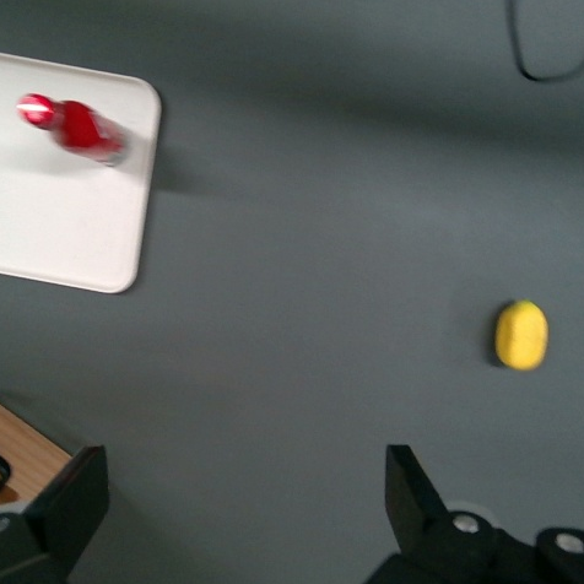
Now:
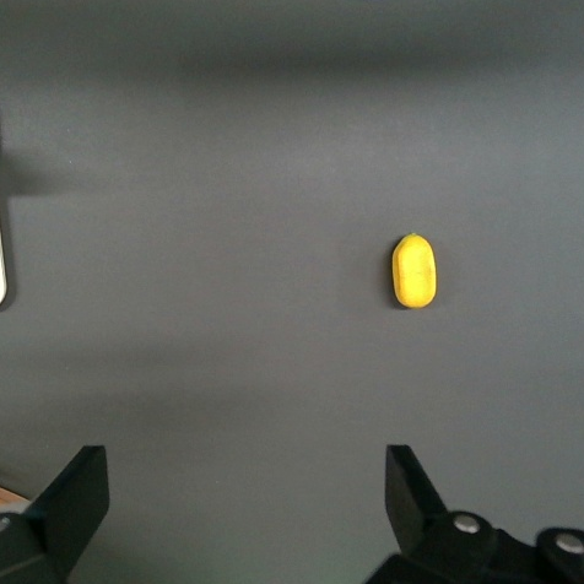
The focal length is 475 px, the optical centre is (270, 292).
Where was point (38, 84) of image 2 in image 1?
[212, 93]
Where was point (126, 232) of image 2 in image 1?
[260, 245]
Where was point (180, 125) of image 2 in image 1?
[334, 158]
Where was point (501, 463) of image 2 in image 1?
hidden
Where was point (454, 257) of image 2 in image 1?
[556, 328]
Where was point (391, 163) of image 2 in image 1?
[518, 231]
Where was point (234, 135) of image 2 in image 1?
[381, 177]
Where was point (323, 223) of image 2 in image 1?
[443, 274]
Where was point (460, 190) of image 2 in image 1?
[574, 268]
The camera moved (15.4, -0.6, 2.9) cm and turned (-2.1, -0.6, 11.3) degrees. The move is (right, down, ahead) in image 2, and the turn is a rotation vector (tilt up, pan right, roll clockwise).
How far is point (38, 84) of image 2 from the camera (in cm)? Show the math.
Same point in image 1: (212, 93)
Lens distortion: small
With the camera's turn undone = (212, 93) rotated by (2.1, 0.6, -11.3) degrees = (176, 88)
Disparity in x = 176 − 38 = 138 px
Pixels from centre = 176 − 270 = -94 px
Depth = (focal length × move right − pixels from centre × move ahead) / disparity = (475 × 15.4 − (-94) × 2.9) / 138 = (7315 − (-272.6)) / 138 = 7587.6 / 138 = 55.0 cm
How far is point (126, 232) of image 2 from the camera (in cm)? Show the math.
Same point in image 1: (260, 245)
Lens distortion: small
With the camera's turn undone = (260, 245) rotated by (2.1, 0.6, -11.3) degrees = (254, 230)
Disparity in x = 254 − 126 = 128 px
Pixels from centre = 254 − 270 = -16 px
Depth = (focal length × move right − pixels from centre × move ahead) / disparity = (475 × 15.4 − (-16) × 2.9) / 128 = (7315 − (-46.4)) / 128 = 7361.4 / 128 = 57.5 cm
